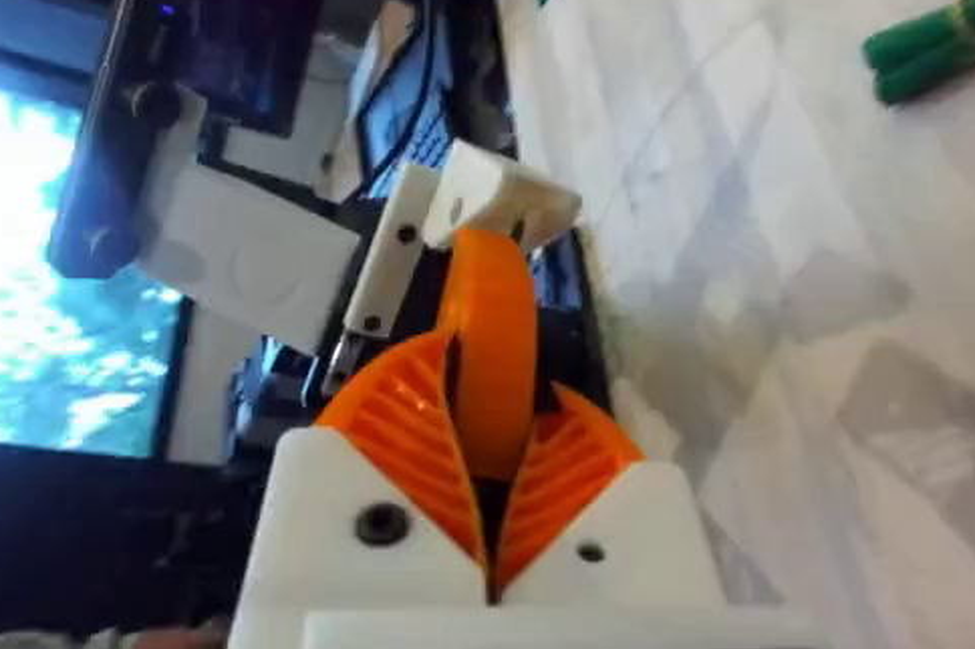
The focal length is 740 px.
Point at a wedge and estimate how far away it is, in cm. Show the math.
Pixel: (490, 355)
Opposite edges: (448, 354), (536, 354)
Size in pixels = 536 − 448 = 88 px
True size ≈ 2.2 cm
Depth = focal length × true size / size in pixels = 740 × 2.2 / 88 = 18.5 cm
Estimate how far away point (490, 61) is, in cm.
81.4
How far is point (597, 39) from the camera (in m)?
0.58
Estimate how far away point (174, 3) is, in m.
0.30
